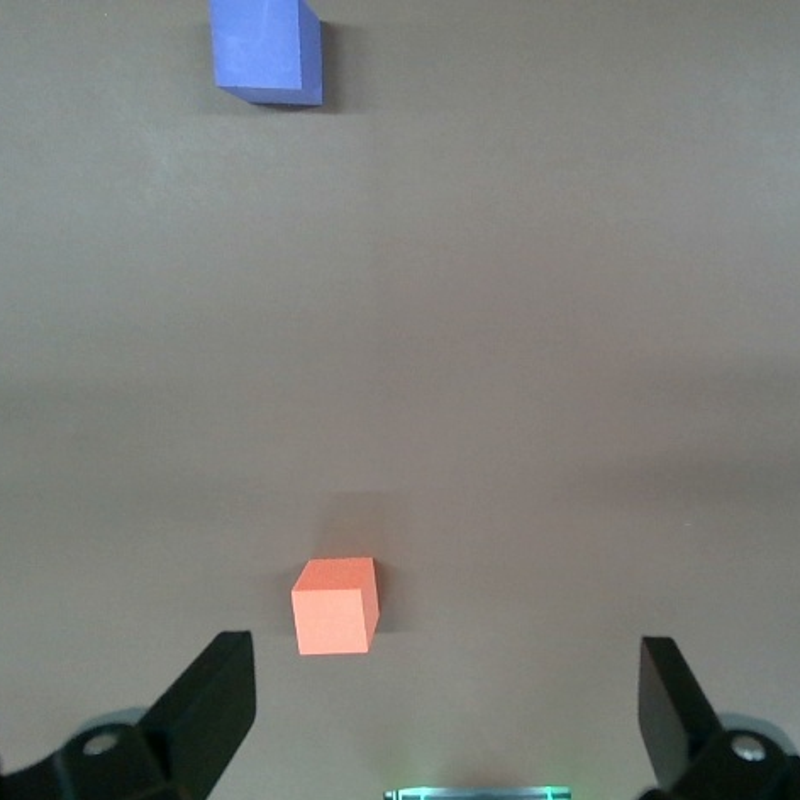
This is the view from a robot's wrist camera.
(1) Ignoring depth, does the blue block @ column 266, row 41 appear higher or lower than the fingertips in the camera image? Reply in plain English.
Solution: The blue block @ column 266, row 41 is higher in the camera image.
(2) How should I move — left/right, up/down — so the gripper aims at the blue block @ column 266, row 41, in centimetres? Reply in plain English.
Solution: 14.2 cm left and 27.5 cm up.
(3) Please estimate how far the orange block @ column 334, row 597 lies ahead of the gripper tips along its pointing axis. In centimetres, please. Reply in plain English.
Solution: 38.1 cm from the fingertips.
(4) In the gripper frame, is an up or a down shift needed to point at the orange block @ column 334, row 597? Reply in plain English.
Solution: Move the gripper down.
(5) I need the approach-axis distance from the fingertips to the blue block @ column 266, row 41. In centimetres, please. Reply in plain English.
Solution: Estimated 31.3 cm.
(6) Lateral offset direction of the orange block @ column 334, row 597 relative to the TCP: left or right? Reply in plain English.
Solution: Looks like left.
